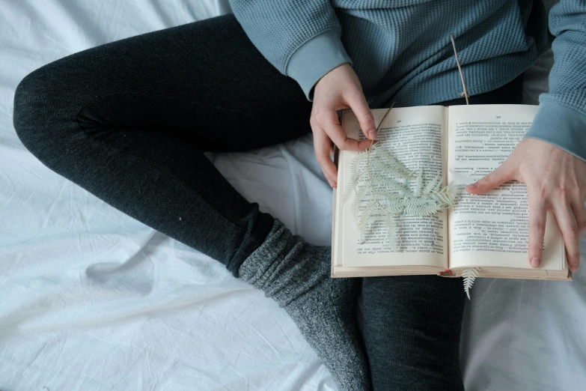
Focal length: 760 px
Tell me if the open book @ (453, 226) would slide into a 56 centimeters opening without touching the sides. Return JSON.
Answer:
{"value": true}
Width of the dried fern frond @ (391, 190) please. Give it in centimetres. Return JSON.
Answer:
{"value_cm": 12.0}
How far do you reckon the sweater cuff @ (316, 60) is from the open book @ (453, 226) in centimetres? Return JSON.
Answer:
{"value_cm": 25.8}
